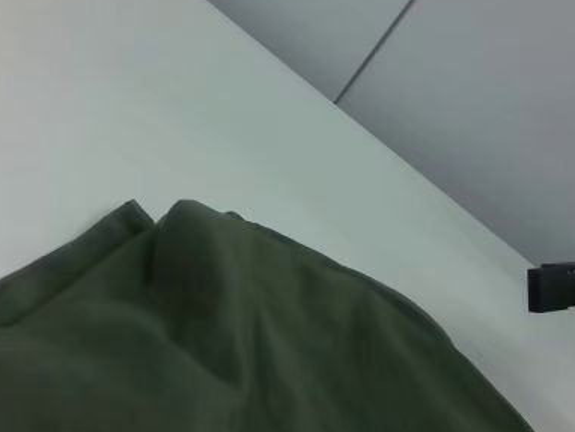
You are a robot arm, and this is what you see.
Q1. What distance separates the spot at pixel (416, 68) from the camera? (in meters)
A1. about 0.803 m

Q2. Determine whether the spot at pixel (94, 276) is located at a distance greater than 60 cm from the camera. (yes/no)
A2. no

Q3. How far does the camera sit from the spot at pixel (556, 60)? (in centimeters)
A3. about 76.7 cm

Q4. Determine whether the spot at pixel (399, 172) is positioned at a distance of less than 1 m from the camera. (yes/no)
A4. yes

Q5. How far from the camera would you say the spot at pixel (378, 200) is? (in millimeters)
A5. about 657 mm

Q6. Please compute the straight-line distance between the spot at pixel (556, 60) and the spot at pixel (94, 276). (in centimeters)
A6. about 52.7 cm

